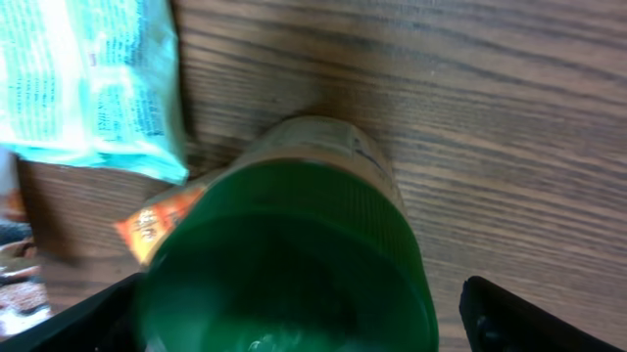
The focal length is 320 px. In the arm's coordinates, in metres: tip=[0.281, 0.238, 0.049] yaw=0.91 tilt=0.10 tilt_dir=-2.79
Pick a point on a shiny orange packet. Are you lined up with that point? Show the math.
Shiny orange packet: pixel (144, 230)
Spot straight below the gripper: (322, 204)
Offset right in the image ≈ -0.076 m
Offset up in the image ≈ -0.006 m
Image right, in the arm's axes = (cos(yaw), sin(yaw)) = (cos(0.91), sin(0.91)) = (0.614, 0.790)
Image up, in the arm's axes = (-sin(yaw), cos(yaw)) = (-0.790, 0.614)
Move = offset right × image right + offset up × image up = -0.076 × (0.614, 0.790) + (-0.006) × (-0.790, 0.614) = (-0.042, -0.064) m
New position = tip + move = (0.281, 0.238) + (-0.042, -0.064) = (0.239, 0.174) m
Length of the move = √((-0.042)² + (-0.064)²) = 0.077 m
Lined up (within 0.02 m)? 0.077 ≥ 0.02, so no
